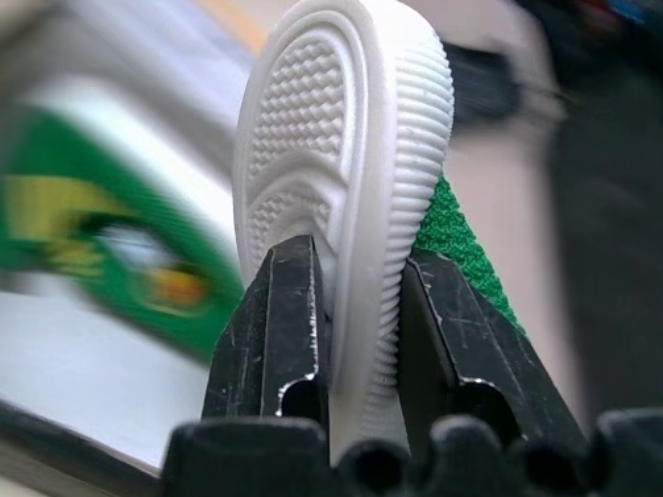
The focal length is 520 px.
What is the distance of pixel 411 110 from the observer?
86mm

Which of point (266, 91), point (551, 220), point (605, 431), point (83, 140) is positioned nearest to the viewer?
point (605, 431)

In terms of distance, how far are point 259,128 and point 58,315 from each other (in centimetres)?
12.6

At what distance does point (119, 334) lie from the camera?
206 mm

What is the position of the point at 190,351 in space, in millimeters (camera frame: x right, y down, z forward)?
(-60, 44, 222)

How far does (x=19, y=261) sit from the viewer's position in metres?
0.191

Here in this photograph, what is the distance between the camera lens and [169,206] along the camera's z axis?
187mm

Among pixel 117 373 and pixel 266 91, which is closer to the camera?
pixel 266 91

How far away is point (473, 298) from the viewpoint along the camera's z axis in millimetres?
76

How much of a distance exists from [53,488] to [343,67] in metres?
0.168

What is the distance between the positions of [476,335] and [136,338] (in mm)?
173

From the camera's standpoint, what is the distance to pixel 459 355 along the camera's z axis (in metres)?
0.066

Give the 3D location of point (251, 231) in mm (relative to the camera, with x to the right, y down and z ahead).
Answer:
(-19, -4, 125)

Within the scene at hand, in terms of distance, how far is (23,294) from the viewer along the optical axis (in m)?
0.189

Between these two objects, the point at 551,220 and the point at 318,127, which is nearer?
the point at 318,127

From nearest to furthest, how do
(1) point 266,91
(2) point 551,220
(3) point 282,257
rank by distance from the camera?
1. (3) point 282,257
2. (1) point 266,91
3. (2) point 551,220

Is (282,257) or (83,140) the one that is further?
(83,140)

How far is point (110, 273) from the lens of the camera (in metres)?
0.194

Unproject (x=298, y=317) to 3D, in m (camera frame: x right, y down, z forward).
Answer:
(-0.004, 0.009, 0.070)

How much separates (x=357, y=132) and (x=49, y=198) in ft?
0.491

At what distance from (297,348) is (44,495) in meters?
0.157

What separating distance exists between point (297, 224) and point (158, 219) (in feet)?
0.346

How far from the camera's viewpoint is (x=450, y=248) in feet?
0.302
